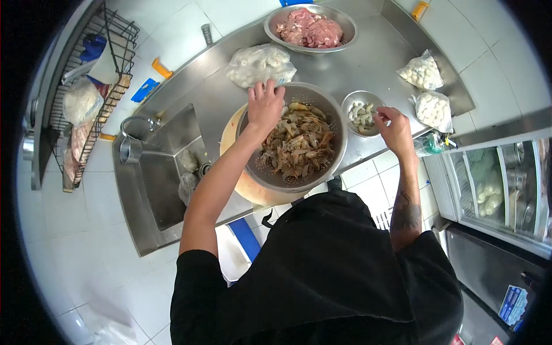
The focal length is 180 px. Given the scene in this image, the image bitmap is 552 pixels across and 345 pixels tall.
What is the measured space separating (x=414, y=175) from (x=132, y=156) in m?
1.251

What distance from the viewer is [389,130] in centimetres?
33.3

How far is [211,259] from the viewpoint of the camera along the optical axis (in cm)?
25.7

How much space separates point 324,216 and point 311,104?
1.018ft

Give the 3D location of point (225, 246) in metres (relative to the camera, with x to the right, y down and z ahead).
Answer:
(-0.708, 0.762, 1.745)

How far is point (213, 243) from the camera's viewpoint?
0.281 metres

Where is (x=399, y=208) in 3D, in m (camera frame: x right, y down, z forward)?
(0.256, 0.073, 0.354)

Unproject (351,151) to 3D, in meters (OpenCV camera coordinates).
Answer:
(0.229, -0.095, 0.631)

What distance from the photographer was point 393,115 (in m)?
0.320

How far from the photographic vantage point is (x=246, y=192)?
1.830ft

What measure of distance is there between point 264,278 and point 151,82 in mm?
893

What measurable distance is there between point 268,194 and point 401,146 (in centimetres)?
39.8

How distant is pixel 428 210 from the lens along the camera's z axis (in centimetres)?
129.0

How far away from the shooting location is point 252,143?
15.52 inches

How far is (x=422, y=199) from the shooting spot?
130.0cm

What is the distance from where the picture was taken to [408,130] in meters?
0.314
